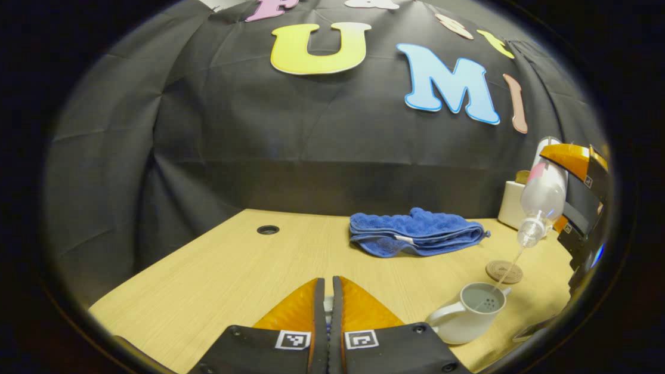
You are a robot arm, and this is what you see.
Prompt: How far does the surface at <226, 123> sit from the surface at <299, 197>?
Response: Around 14.2 inches.

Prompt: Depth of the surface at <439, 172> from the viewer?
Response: 20.7 inches or so.

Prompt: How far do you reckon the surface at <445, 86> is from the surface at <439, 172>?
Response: Straight line: 13.1 inches.

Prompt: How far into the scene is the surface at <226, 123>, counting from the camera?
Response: I'd estimate 20.2 inches.

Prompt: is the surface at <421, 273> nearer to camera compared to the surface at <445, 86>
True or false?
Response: True.

